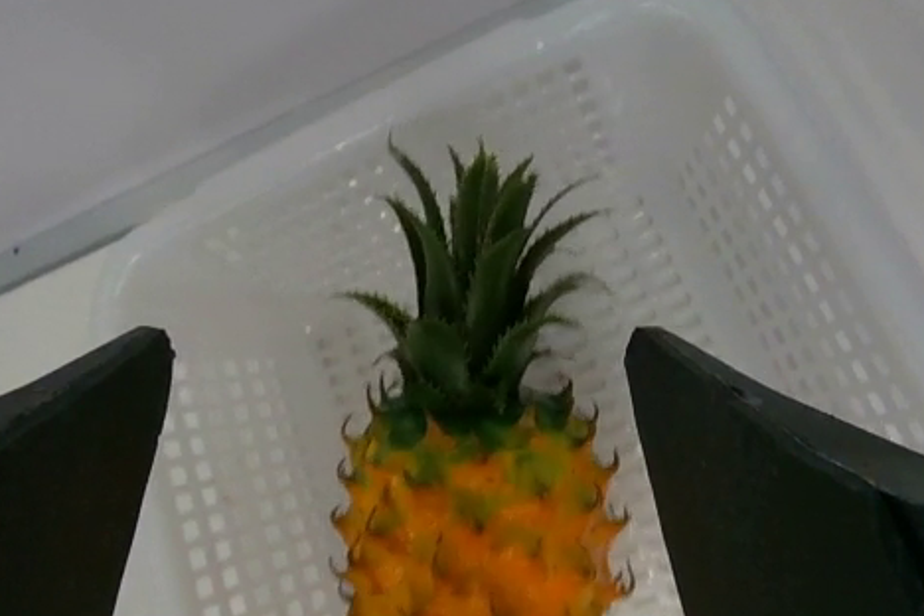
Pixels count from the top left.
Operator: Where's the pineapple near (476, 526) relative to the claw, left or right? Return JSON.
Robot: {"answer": "right"}
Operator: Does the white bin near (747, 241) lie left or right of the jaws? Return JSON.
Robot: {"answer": "right"}
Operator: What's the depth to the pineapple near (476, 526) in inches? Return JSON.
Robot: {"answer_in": 9.3}
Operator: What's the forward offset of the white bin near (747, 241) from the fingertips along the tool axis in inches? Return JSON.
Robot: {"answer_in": 4.1}
